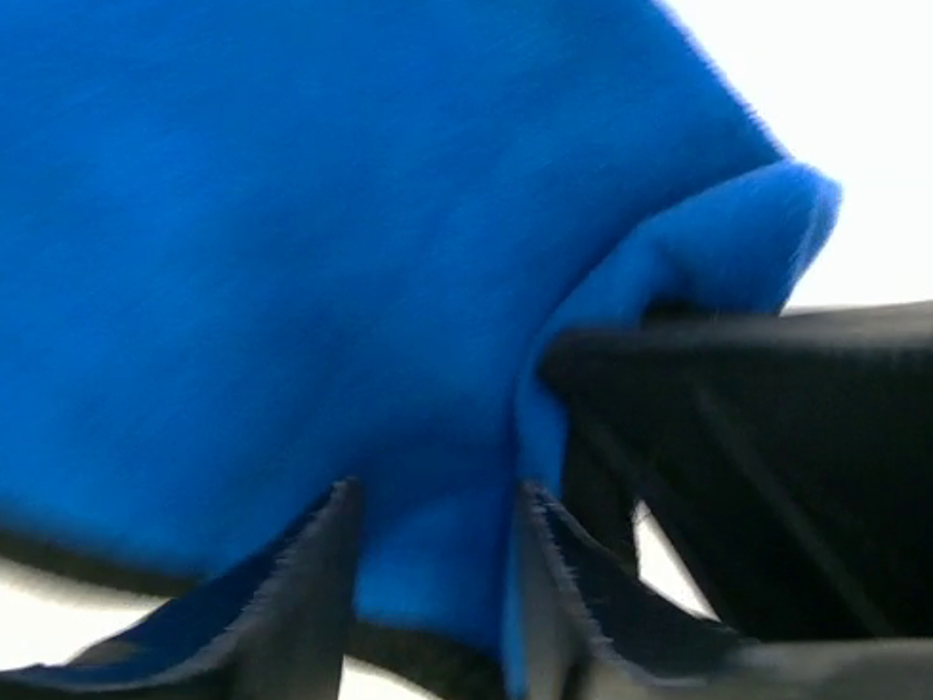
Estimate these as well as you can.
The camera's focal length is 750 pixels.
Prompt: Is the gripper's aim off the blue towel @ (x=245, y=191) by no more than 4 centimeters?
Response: no

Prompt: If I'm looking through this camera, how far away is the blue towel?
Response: 11.6 centimeters

